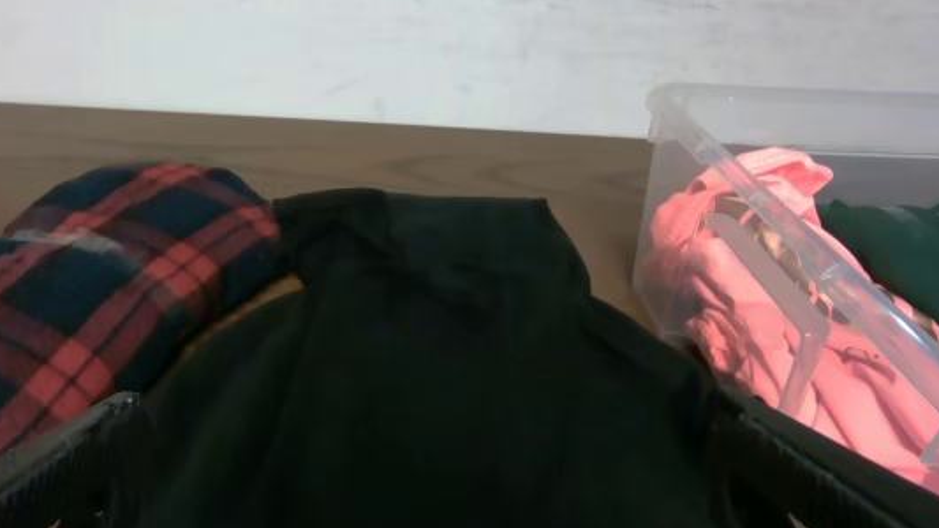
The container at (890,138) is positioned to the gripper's right.
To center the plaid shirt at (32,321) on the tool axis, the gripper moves 16.9 centimeters left and 7.9 centimeters down.
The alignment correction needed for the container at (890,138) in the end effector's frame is 29.2 centimeters right and 3.7 centimeters down.
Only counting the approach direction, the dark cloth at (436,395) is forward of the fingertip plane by 12.5 centimeters.
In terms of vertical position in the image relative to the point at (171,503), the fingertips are further up.
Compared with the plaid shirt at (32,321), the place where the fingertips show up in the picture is lower.
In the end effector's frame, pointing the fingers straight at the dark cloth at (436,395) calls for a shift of 1.0 centimeters right and 11.3 centimeters down.
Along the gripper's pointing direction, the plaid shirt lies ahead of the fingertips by 13.4 centimeters.
